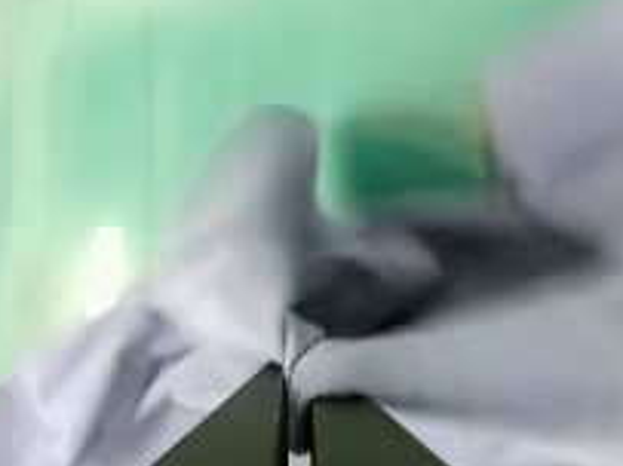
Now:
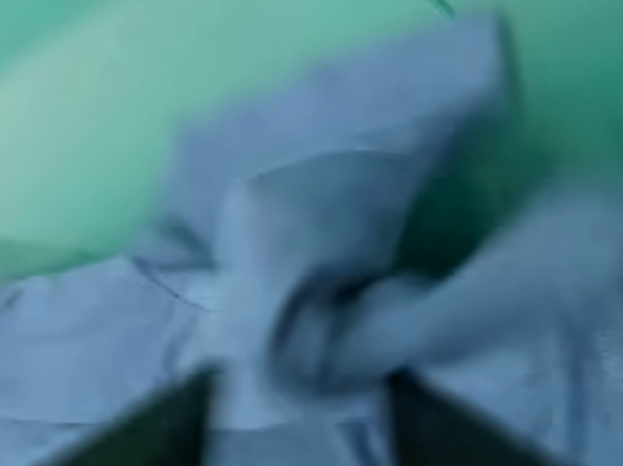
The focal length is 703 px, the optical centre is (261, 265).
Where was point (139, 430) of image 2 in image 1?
on the gripper
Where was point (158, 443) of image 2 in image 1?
on the gripper
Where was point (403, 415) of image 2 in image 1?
on the gripper
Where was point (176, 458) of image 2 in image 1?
on the gripper
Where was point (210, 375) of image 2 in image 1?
on the gripper
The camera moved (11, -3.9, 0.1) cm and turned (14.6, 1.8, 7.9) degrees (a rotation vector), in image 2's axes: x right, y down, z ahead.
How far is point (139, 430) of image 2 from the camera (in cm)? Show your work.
In image 1: it moves with the camera, so can't triangulate
Estimated depth ~ 12.6 cm
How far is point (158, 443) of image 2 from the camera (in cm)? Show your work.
In image 1: it moves with the camera, so can't triangulate
Estimated depth ~ 11.9 cm
